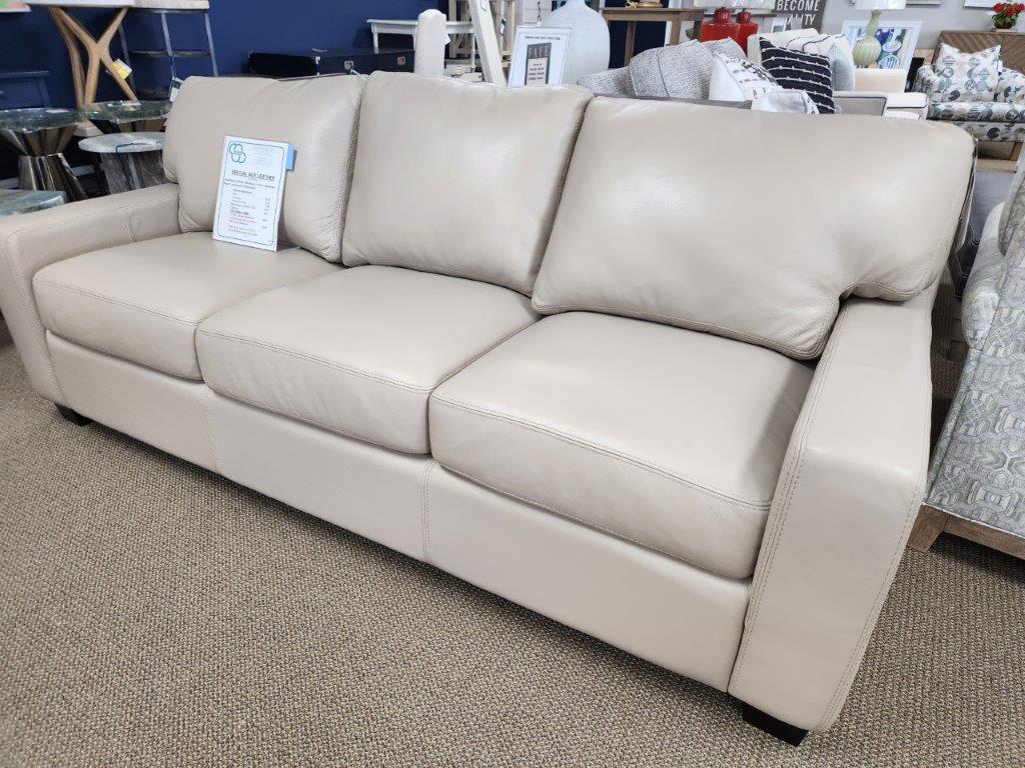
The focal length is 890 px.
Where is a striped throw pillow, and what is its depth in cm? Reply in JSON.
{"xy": [801, 74], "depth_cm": 330.9}
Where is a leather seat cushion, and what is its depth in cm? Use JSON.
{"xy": [631, 432], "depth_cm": 152.7}
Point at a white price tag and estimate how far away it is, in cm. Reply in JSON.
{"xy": [251, 192], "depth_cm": 227.1}
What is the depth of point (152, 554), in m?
1.91
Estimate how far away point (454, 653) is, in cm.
170.3
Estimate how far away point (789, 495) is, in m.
1.38
